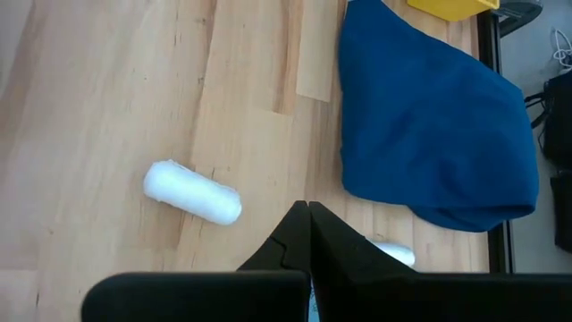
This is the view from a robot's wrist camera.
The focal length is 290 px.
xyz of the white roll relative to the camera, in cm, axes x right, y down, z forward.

(-7.1, 2.5, 22.7)

